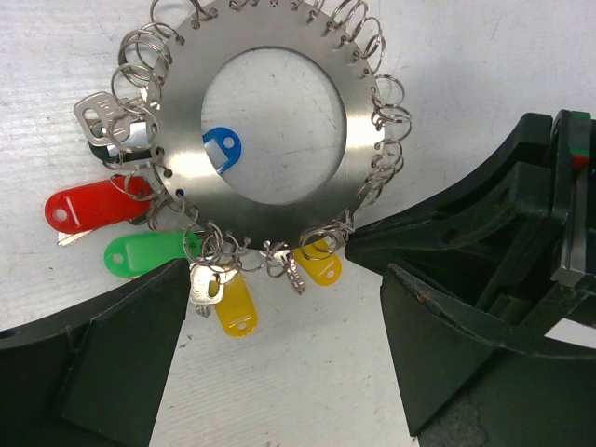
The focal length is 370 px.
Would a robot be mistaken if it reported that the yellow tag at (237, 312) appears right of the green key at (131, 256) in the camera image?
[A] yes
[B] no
B
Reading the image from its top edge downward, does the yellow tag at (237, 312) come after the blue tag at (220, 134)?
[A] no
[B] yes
B
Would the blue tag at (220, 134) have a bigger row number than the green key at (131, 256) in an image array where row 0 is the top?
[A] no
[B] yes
A
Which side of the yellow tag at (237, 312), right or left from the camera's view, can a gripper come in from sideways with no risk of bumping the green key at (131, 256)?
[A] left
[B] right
B
